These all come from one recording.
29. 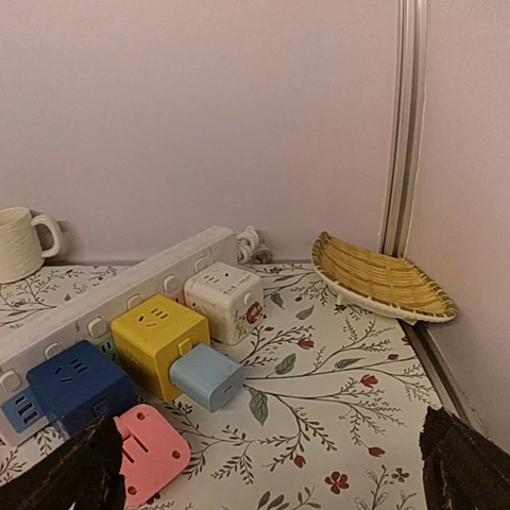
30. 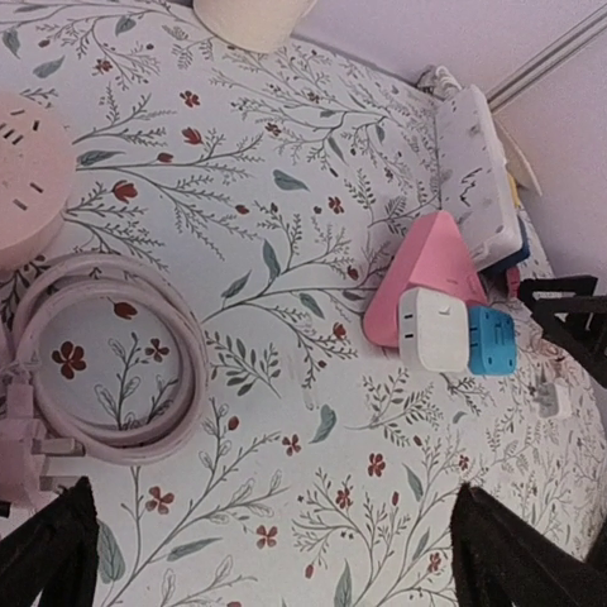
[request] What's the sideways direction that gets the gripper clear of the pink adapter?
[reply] left
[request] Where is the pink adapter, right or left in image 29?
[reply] left
